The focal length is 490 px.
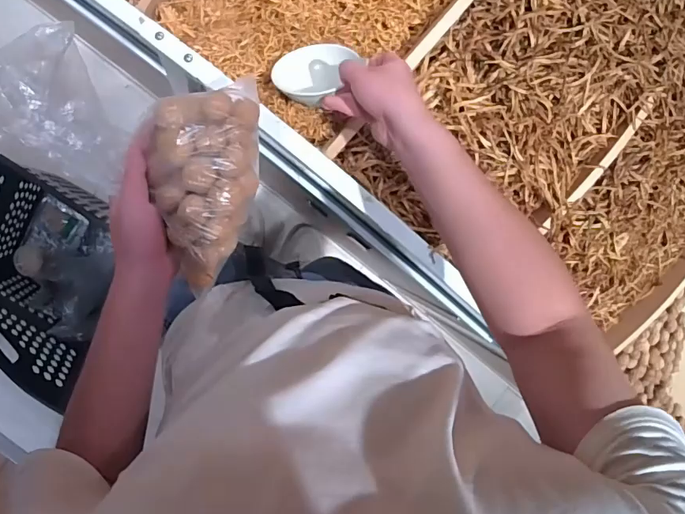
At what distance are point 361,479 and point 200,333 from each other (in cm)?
31.5

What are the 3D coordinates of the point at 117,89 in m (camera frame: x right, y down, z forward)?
(-0.731, -0.552, 1.398)

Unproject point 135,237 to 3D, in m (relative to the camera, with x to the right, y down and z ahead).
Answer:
(-0.187, -0.017, 0.411)

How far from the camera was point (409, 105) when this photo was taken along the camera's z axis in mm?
457

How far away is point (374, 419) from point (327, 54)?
45.7cm

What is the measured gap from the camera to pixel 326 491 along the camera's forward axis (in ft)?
0.855

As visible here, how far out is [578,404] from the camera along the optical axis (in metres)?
0.315

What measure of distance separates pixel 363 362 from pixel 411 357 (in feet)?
0.143

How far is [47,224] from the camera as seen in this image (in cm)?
116.4

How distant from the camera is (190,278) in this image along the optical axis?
1.513 ft

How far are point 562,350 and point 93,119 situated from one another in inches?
17.89

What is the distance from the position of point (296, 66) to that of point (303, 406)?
1.404 ft

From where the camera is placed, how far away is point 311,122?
24.92 inches

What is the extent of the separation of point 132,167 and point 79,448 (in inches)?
10.66

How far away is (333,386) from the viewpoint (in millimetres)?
340

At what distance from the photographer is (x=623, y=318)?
758 mm

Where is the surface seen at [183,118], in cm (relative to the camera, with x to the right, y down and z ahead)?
(-14.2, -12.5, 40.7)

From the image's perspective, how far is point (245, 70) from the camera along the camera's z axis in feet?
1.937
